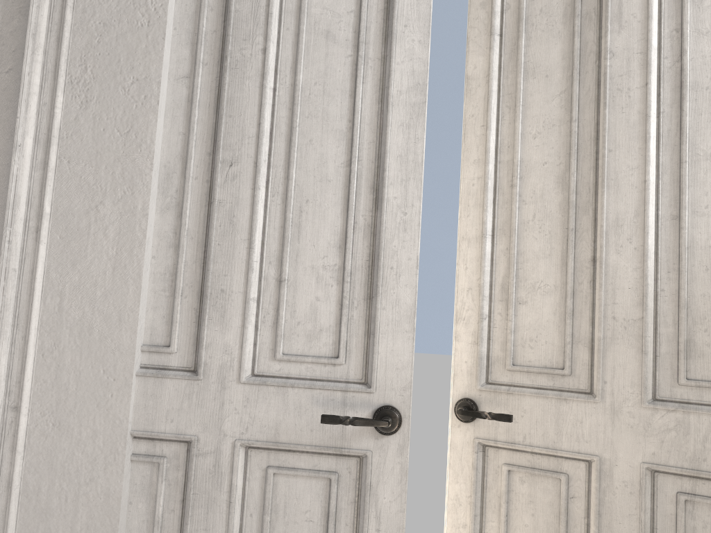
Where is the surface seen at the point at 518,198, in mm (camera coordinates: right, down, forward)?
(536, -242, 2025)

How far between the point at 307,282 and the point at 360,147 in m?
0.42

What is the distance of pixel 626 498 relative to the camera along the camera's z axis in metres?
1.75

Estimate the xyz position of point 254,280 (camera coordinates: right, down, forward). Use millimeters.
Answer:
(-289, 24, 1759)

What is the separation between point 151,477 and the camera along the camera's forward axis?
1749 mm

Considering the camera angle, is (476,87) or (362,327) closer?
(362,327)

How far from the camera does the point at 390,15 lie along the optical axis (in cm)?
180

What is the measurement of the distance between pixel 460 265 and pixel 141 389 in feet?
3.54

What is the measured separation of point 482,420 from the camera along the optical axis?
1.98 meters

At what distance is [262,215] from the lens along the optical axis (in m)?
1.78

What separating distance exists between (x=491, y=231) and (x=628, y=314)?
0.50 metres

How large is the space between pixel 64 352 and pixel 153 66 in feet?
2.88

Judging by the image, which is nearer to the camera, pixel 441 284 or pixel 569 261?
pixel 569 261

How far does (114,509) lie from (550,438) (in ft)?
4.21

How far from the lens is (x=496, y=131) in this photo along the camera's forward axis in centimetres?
209

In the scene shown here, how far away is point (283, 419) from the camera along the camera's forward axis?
67.0 inches

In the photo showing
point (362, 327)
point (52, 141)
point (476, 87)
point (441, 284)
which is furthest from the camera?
point (441, 284)

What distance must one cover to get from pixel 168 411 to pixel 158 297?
1.08 ft

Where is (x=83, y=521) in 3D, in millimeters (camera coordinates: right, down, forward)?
(-758, 697, 1717)

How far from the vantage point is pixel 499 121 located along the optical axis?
2085mm

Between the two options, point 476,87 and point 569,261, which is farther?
point 476,87

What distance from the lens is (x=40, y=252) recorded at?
71.0 inches

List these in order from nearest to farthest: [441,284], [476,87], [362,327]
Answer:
[362,327] < [476,87] < [441,284]
